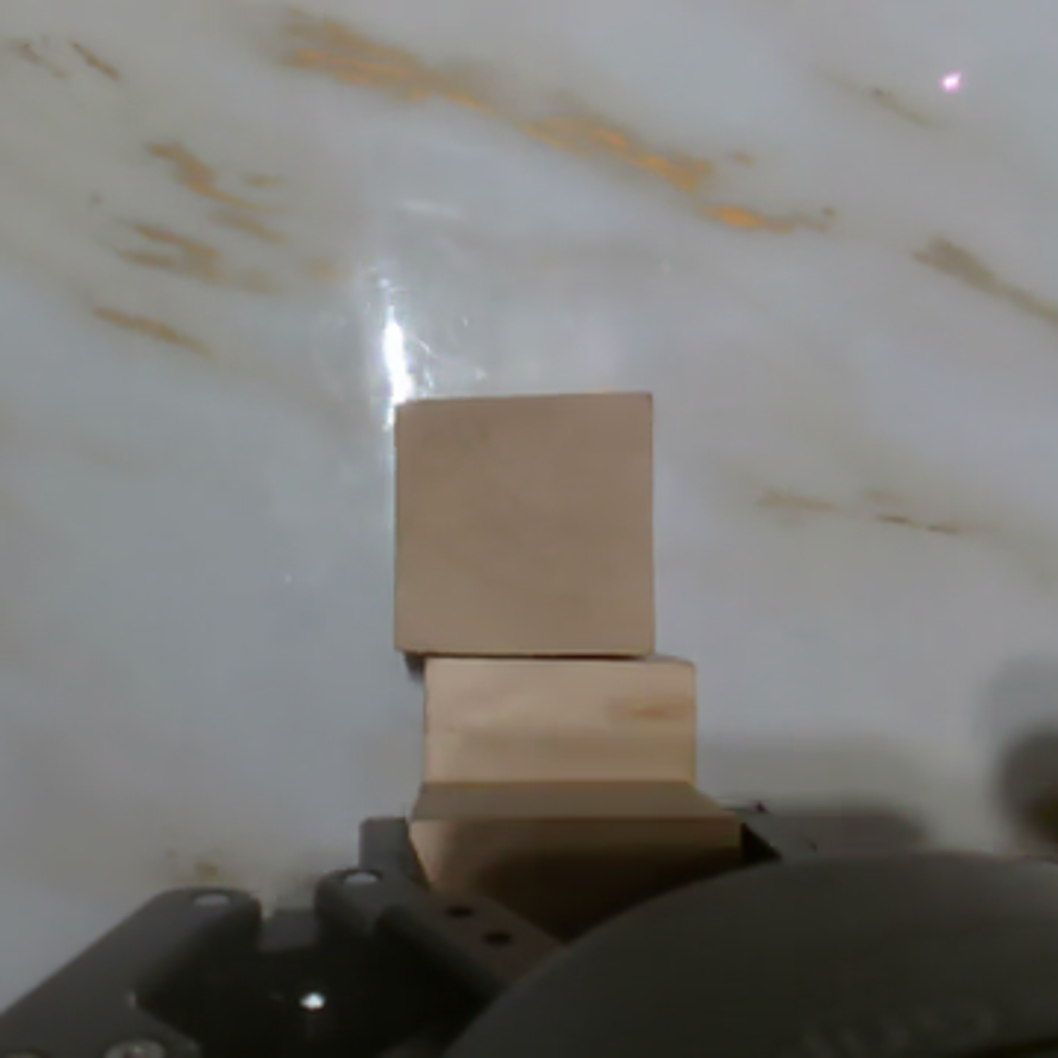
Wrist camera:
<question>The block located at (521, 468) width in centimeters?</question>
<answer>4.6 centimeters</answer>
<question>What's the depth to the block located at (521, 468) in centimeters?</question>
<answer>24.7 centimeters</answer>
